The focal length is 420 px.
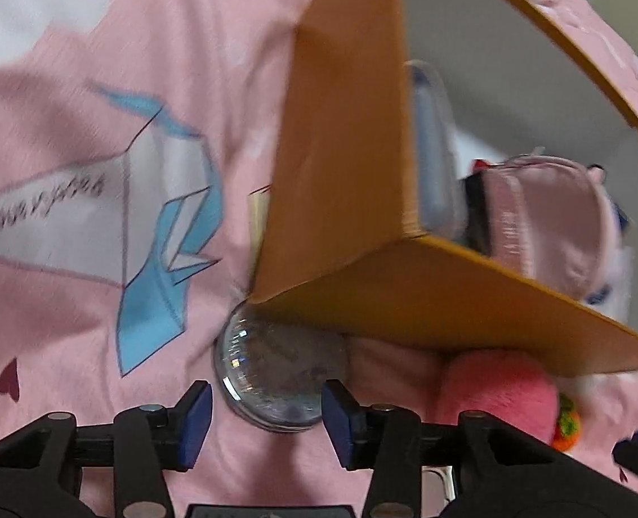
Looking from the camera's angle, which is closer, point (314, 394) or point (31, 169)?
point (31, 169)

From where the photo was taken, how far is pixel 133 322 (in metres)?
0.15

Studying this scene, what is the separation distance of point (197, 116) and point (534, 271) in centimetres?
16.2

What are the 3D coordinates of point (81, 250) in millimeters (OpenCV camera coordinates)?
(-79, -4, 125)

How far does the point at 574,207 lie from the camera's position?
172 mm

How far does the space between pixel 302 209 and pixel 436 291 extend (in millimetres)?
63

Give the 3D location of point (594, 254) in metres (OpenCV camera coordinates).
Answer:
(0.126, -0.004, 0.160)

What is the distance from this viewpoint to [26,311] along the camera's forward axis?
0.11 metres

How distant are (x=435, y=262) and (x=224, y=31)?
0.500ft

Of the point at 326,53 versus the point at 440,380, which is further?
the point at 440,380

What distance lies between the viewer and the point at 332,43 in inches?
7.17

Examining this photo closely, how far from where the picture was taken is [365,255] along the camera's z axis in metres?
0.12

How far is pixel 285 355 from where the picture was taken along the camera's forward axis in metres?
0.19

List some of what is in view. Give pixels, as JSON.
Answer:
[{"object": "clear disc", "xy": [276, 371]}]

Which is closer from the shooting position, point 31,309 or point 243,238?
point 31,309

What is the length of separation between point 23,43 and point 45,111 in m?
0.03

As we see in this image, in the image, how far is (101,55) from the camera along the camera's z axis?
119 mm

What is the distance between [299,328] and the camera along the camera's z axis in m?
0.20
